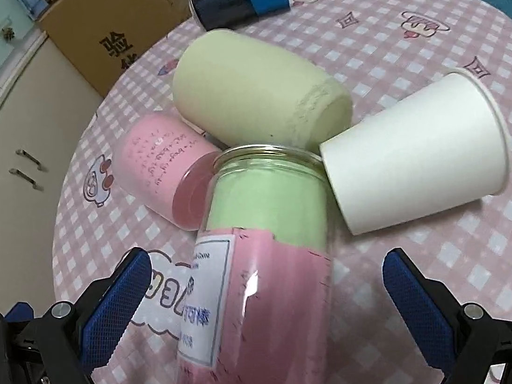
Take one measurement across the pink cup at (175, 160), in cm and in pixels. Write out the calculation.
Real size ≈ 5.6 cm
Edge pixels: (145, 205), (196, 131)
Size in the image = sqrt((196 - 145)^2 + (205 - 131)^2) = 90 px
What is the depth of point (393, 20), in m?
0.246
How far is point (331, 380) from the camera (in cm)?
12.2
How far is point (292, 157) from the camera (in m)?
0.130
